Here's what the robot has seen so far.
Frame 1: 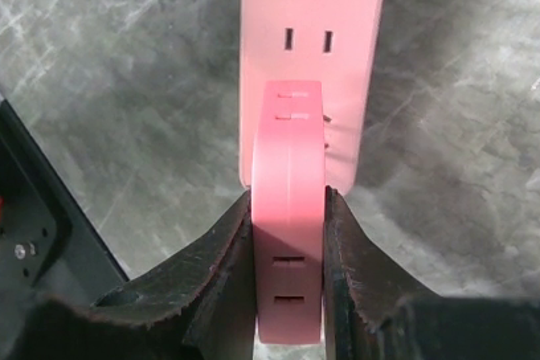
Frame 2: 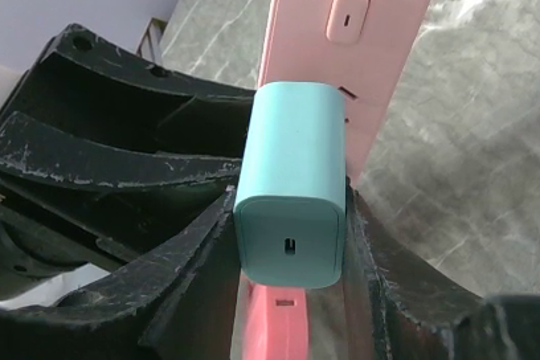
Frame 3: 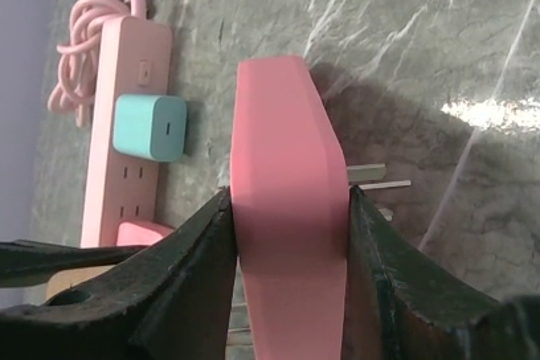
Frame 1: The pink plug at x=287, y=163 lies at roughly 0.123 metres from the camera.
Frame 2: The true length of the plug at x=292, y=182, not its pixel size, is 0.056 metres.
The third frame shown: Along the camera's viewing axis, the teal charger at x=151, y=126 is 0.328 metres out.
